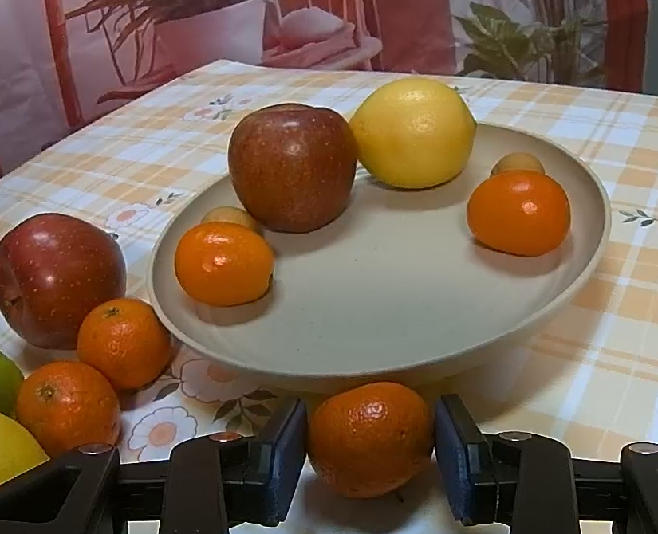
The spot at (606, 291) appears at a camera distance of 21.6 centimetres.
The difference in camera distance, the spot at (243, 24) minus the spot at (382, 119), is 42.3 centimetres.
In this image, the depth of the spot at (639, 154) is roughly 30.2 centimetres.
